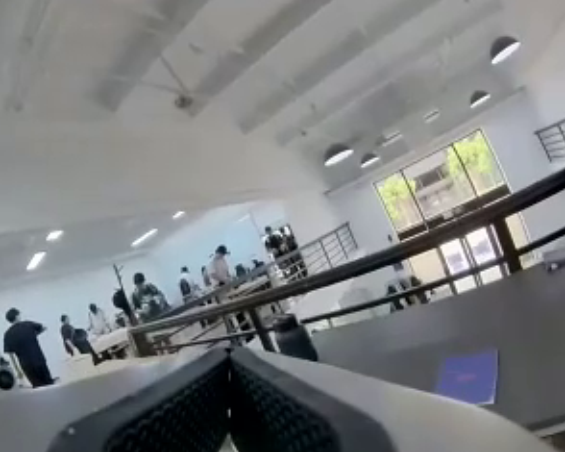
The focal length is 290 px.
Out of point [54, 100] and point [456, 204], closest to the camera is point [54, 100].
Straight-line distance, point [456, 204] to point [239, 108]: 19.2 feet.
The picture puts point [22, 177] at a depth of 6.7 feet.
The distance separating point [275, 22] and point [170, 58] is roughly 5.0 feet.
The camera is separated from point [239, 108] by 16.8 feet.
Checking point [275, 22] against point [43, 135], the one with less depth is point [43, 135].
Measured point to point, point [43, 135] and point [54, 100] are 1.6 feet apart.
